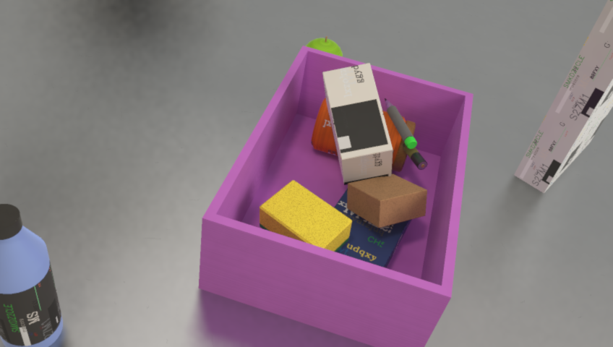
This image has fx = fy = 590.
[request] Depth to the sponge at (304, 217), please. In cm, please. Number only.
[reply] 67.6
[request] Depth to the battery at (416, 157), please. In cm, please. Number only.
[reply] 78.8
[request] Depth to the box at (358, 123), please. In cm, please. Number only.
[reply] 71.8
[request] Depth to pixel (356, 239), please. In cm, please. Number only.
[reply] 71.9
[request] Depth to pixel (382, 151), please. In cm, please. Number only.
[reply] 69.8
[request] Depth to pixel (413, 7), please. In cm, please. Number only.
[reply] 130.8
